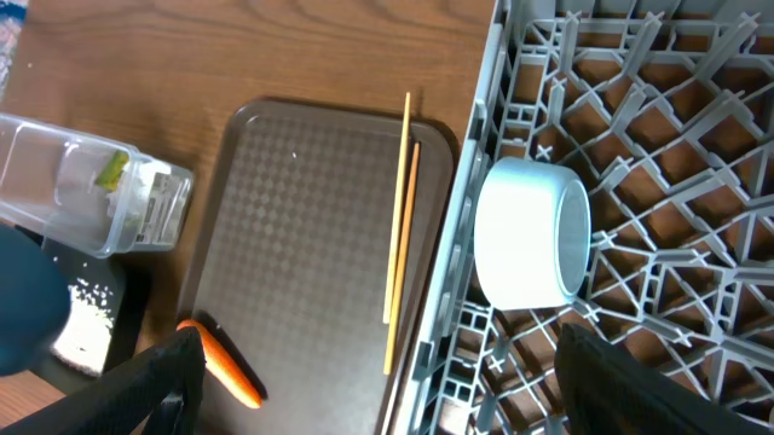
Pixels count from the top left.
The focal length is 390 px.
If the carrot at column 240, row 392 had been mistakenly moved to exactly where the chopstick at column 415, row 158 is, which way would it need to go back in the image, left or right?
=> left
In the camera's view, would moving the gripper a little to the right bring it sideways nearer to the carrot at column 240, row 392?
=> no
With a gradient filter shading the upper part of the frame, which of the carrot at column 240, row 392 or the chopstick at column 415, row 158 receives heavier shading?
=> the chopstick
